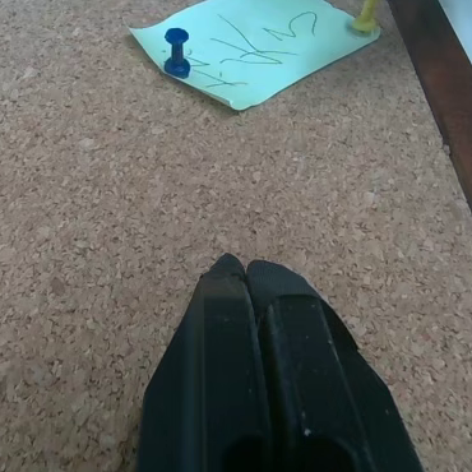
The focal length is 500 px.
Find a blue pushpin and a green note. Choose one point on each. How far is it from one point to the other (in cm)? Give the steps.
Blue pushpin: at (176, 66), depth ≈ 14.6 cm
Green note: at (259, 37), depth ≈ 16.4 cm
Difference in the image plane ≈ 3.1 cm
Depth difference = 16.4 − 14.6 = 1.8 cm
Straight-line distance = √(difference in the image plane² + depth difference²) = √(3.1² + 1.8²) = 3.6 cm
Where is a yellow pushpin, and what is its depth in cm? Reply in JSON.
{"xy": [364, 24], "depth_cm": 16.8}
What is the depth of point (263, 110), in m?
0.143
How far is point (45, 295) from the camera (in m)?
0.103
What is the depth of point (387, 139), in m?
0.138
